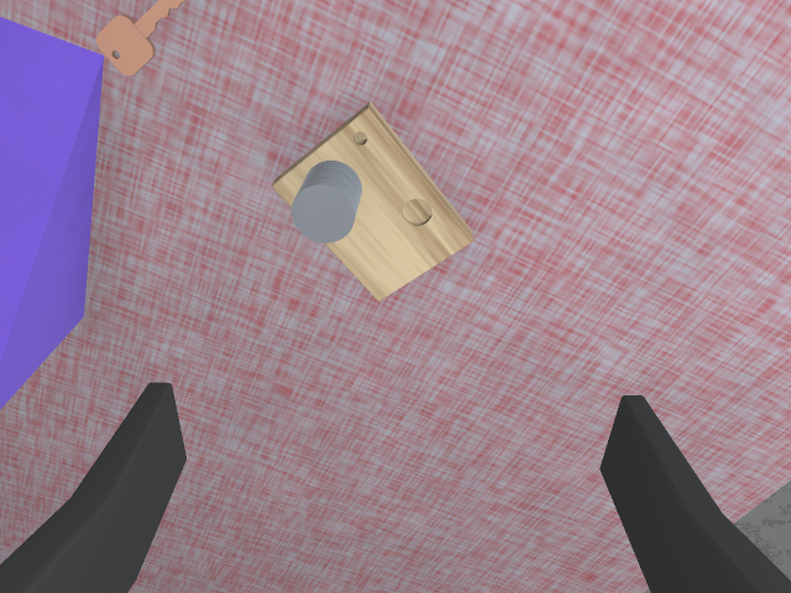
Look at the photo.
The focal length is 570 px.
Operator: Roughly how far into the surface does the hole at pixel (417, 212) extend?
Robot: 0.4 centimeters
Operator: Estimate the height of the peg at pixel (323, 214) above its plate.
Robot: 3.5 centimeters
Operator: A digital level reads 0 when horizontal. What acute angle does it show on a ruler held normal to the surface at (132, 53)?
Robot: 90°
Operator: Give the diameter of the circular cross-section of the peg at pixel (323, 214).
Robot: 3.2 centimeters
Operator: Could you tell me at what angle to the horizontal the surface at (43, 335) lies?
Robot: 90°
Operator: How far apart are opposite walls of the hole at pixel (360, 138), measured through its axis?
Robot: 0.7 centimeters
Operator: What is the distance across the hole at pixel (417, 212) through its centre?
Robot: 1.7 centimeters
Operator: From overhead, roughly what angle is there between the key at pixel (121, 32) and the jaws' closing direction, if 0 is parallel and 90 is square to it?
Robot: 38°
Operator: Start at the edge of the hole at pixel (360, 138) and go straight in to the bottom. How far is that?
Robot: 0.8 centimeters
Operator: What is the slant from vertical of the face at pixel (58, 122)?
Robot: 58°
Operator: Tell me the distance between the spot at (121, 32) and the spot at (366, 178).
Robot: 14.2 centimeters
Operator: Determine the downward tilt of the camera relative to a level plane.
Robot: 57°
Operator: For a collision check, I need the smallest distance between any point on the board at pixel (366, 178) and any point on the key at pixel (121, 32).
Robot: 8.6 centimeters
